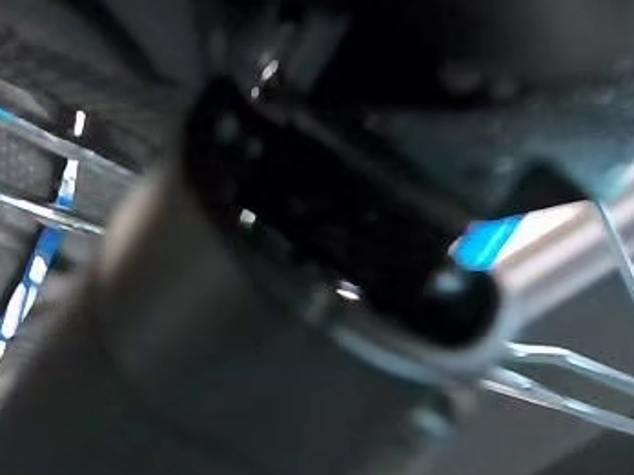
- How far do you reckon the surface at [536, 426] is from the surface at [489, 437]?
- 4.0 centimeters
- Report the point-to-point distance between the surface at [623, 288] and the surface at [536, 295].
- 6.9 centimeters
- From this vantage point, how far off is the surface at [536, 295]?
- 44.5 centimeters
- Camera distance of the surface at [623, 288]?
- 45.8 centimeters
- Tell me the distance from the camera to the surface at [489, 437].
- 43.9 centimeters
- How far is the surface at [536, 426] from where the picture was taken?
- 44.9 centimeters
